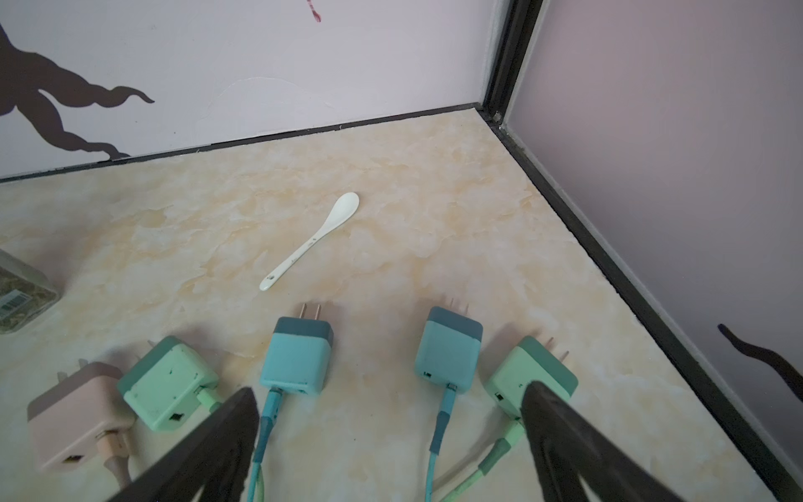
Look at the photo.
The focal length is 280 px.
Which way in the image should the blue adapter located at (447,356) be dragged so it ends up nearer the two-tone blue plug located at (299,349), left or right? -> left
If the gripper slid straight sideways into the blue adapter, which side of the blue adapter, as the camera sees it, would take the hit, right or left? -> left
